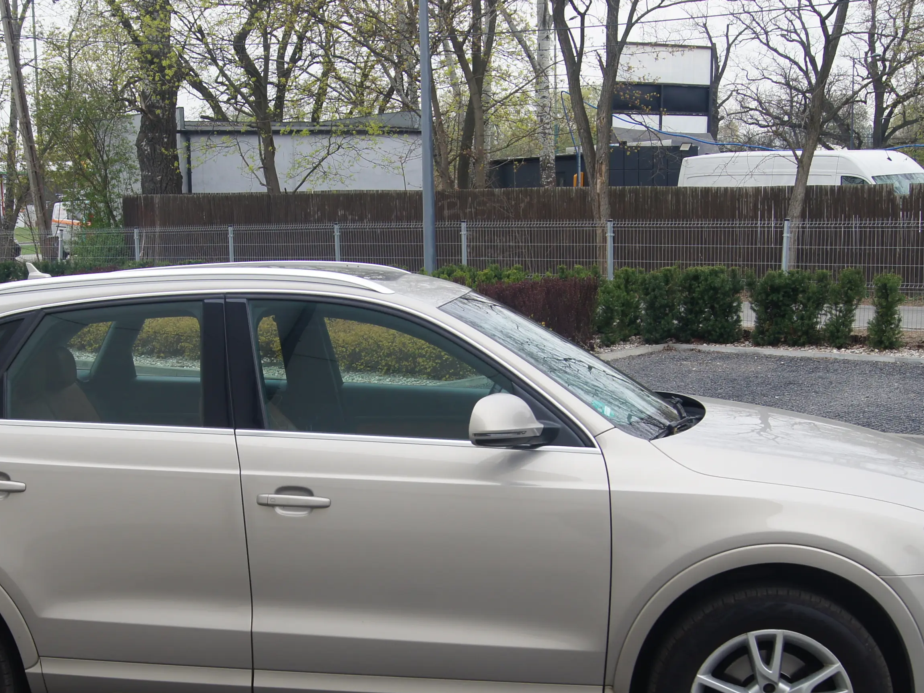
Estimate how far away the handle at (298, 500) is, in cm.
482.6
